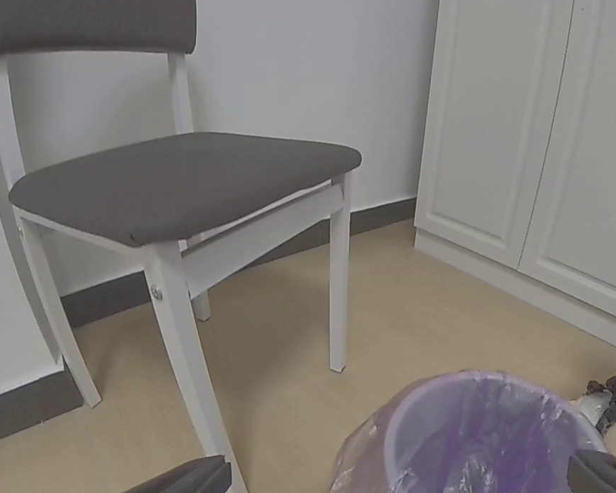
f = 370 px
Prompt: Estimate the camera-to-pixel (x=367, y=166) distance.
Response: 1275 mm

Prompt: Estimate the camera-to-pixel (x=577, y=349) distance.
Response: 724 mm

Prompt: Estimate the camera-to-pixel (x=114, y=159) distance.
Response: 481 mm

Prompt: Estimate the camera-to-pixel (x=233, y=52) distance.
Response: 882 mm

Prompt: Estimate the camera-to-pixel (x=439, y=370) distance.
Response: 709 mm

